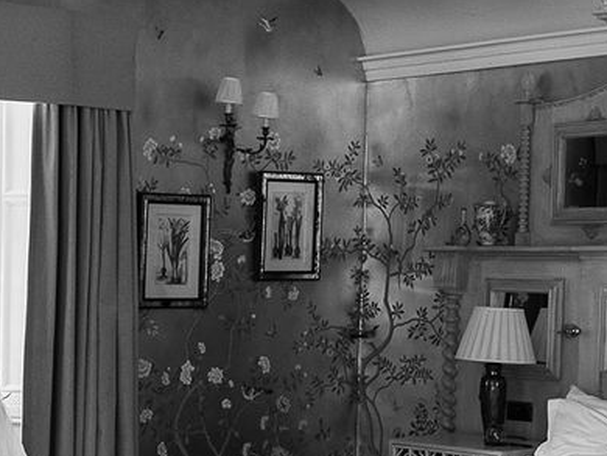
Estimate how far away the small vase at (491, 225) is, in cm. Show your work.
Edge pixels: (493, 200), (493, 245)
True size ≈ 22.7 cm
Size in the image = 245 − 200 = 45 px
Focal length ≈ 1560 px
Depth = focal length × true size / size in the image = 1560 × 22.7 / 45 = 786.9 cm
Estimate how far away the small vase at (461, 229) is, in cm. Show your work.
Edge pixels: (465, 208), (452, 245)
True size ≈ 20.5 cm
Size in the image = √((465 − 452)² + (245 − 208)²) = 39 px
Depth = focal length × true size / size in the image = 1560 × 20.5 / 39 = 820.0 cm
